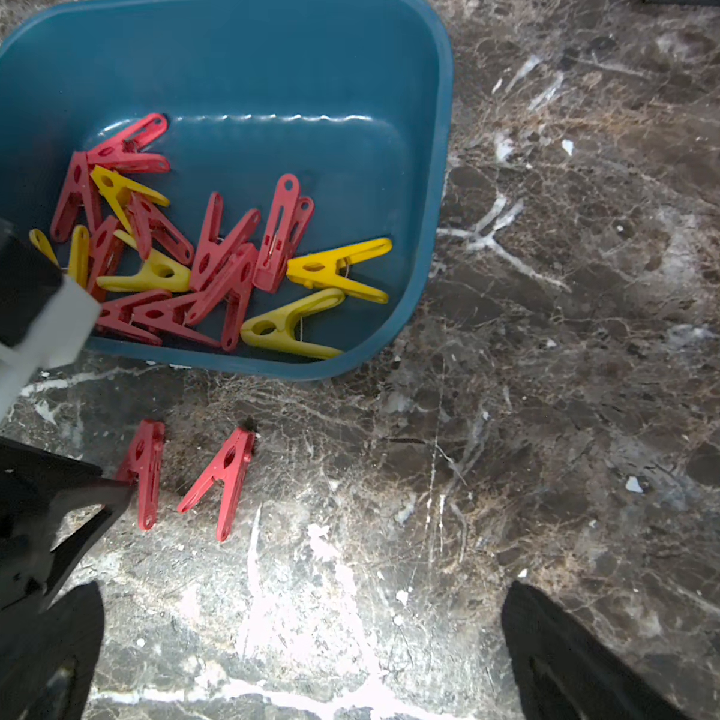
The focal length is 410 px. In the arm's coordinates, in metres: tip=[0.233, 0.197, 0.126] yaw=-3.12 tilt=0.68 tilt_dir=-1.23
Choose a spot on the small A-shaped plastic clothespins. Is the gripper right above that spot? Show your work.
Small A-shaped plastic clothespins: pixel (217, 267)
Spot straight below the gripper: (358, 519)
Offset right in the image ≈ -0.075 m
Offset up in the image ≈ 0.127 m
Image right, in the arm's axes = (cos(yaw), sin(yaw)) = (cos(-3.12), sin(-3.12)) = (-1.000, -0.022)
Image up, in the arm's axes = (-sin(yaw), cos(yaw)) = (0.022, -1.000)
Move = offset right × image right + offset up × image up = -0.075 × (-1.000, -0.022) + 0.127 × (0.022, -1.000) = (0.078, -0.125) m
Target = tip + move = (0.233, 0.197) + (0.078, -0.125) = (0.311, 0.072) m
Distance to move = √(0.078² + (-0.125)²) = 0.147 m
Lined up (within 0.02 m)? 0.147 ≥ 0.02, so no
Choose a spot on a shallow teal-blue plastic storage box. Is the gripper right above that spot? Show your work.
Shallow teal-blue plastic storage box: pixel (440, 125)
Spot straight below the gripper: (358, 519)
Offset right in the image ≈ 0.042 m
Offset up in the image ≈ 0.148 m
Image right, in the arm's axes = (cos(yaw), sin(yaw)) = (cos(-3.12), sin(-3.12)) = (-1.000, -0.022)
Image up, in the arm's axes = (-sin(yaw), cos(yaw)) = (0.022, -1.000)
Move = offset right × image right + offset up × image up = 0.042 × (-1.000, -0.022) + 0.148 × (0.022, -1.000) = (-0.039, -0.149) m
Target = tip + move = (0.233, 0.197) + (-0.039, -0.149) = (0.194, 0.048) m
Distance to move = √((-0.039)² + (-0.149)²) = 0.154 m
Lined up (within 0.02 m)? 0.154 ≥ 0.02, so no
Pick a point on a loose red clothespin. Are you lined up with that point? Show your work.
Loose red clothespin: pixel (145, 474)
Spot straight below the gripper: (358, 519)
Offset right in the image ≈ -0.116 m
Offset up in the image ≈ 0.019 m
Image right, in the arm's axes = (cos(yaw), sin(yaw)) = (cos(-3.12), sin(-3.12)) = (-1.000, -0.022)
Image up, in the arm's axes = (-sin(yaw), cos(yaw)) = (0.022, -1.000)
Move = offset right × image right + offset up × image up = -0.116 × (-1.000, -0.022) + 0.019 × (0.022, -1.000) = (0.116, -0.016) m
Target = tip + move = (0.233, 0.197) + (0.116, -0.016) = (0.349, 0.181) m
Distance to move = √(0.116² + (-0.016)²) = 0.117 m
Lined up (within 0.02 m)? 0.117 ≥ 0.02, so no
